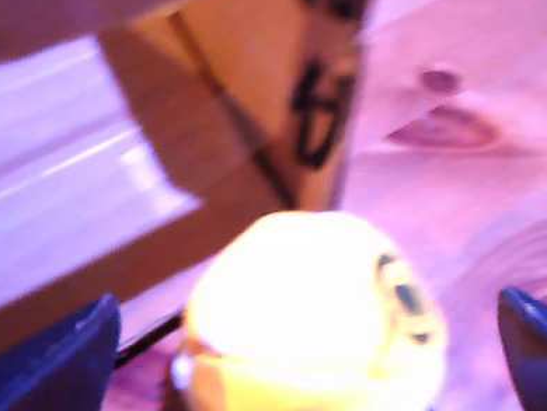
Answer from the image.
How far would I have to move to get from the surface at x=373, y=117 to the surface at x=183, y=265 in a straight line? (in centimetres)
Roughly 8.3 centimetres in a straight line.
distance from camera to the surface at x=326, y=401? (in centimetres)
Its depth is about 11.2 centimetres.
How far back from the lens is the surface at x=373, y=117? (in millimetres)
207 millimetres from the camera.
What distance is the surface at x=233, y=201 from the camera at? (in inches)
Looks like 6.9 inches.
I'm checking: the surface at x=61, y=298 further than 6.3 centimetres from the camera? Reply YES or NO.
YES.
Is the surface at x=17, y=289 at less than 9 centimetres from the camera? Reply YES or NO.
NO.
